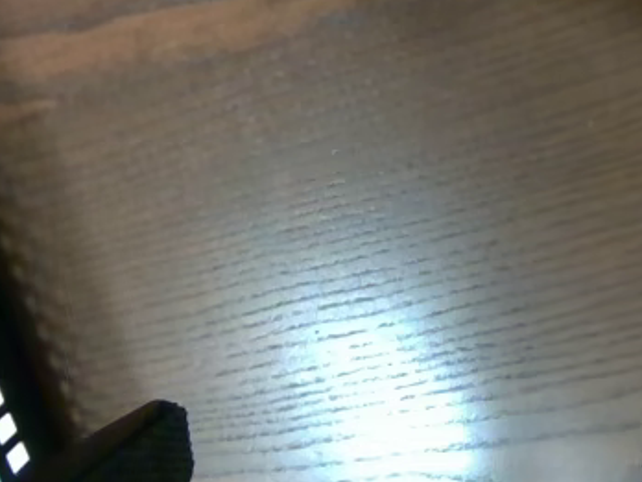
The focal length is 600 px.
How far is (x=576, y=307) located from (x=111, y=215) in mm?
167

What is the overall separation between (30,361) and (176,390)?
0.056 metres

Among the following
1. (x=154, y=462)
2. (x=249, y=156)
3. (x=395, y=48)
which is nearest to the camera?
(x=154, y=462)

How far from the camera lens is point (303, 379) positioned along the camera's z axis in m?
0.229

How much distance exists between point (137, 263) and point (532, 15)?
160mm

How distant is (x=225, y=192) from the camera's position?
21.3 centimetres

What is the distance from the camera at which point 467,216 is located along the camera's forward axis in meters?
0.197

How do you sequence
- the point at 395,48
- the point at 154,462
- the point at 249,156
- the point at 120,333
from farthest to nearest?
the point at 120,333, the point at 249,156, the point at 395,48, the point at 154,462

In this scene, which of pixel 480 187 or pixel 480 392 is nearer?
pixel 480 187

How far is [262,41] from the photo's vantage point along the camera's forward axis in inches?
7.68

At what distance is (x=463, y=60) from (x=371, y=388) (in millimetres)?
122

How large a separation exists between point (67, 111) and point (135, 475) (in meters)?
0.165

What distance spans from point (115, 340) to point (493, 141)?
0.158m

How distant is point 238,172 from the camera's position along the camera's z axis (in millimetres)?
210

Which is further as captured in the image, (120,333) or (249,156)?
(120,333)

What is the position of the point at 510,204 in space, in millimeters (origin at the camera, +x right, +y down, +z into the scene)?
(63, -12, 193)

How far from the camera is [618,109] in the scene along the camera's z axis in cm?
17.7

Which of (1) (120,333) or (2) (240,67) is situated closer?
(2) (240,67)

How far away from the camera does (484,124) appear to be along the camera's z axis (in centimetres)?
18.7

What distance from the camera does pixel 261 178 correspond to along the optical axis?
0.209 metres

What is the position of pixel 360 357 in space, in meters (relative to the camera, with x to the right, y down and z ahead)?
(0.015, 0.043, 0.221)

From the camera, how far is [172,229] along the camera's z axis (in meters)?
0.221

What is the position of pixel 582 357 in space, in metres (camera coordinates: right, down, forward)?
(0.093, 0.042, 0.203)
